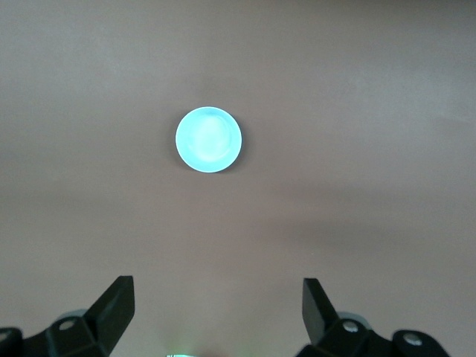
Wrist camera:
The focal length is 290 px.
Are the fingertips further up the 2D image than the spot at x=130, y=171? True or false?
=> false
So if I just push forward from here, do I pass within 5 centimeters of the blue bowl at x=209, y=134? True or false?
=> false
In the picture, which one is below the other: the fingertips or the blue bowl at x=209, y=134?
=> the fingertips
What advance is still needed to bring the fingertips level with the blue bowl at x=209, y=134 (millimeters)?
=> 414 millimeters
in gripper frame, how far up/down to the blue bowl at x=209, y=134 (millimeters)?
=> 101 millimeters up
